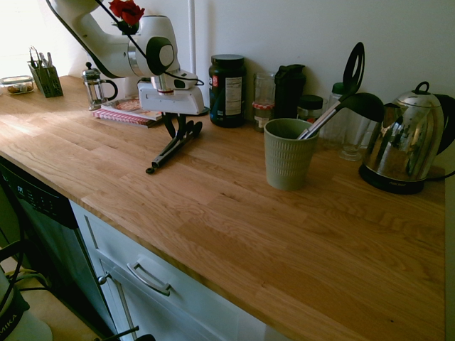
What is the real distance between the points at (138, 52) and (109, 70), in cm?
9.8
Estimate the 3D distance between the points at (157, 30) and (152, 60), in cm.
8.8
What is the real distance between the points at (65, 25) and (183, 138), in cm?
41.4
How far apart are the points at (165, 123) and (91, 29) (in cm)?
32.7
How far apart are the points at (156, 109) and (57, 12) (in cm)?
35.3
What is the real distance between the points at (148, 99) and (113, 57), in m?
0.19
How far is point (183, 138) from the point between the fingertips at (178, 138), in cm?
2.6
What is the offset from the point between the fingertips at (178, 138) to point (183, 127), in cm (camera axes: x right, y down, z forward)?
2.3, -3.0, -4.2
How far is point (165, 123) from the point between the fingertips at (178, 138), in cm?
6.2
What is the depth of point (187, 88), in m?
0.74
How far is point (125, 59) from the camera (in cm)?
63.9
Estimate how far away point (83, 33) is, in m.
0.58
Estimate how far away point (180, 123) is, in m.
0.84
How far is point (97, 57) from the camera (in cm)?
64.5
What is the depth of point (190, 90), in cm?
75.4
